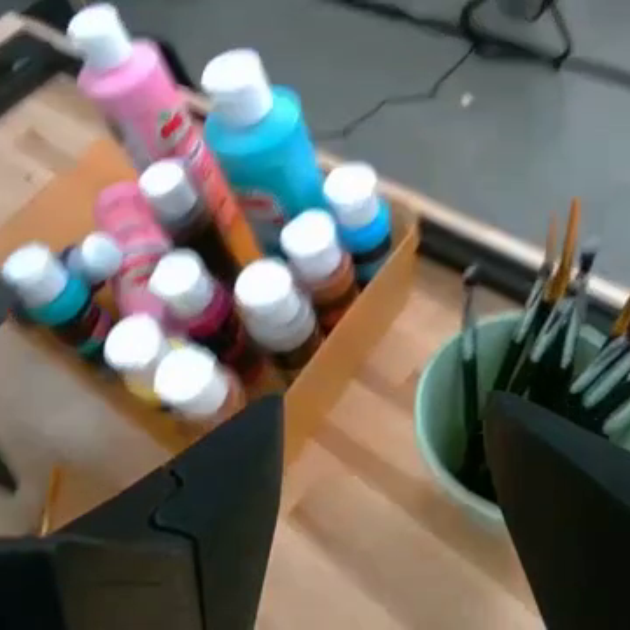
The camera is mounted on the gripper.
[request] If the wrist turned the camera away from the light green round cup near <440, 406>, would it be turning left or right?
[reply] Left
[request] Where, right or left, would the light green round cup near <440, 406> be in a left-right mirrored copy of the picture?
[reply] Left
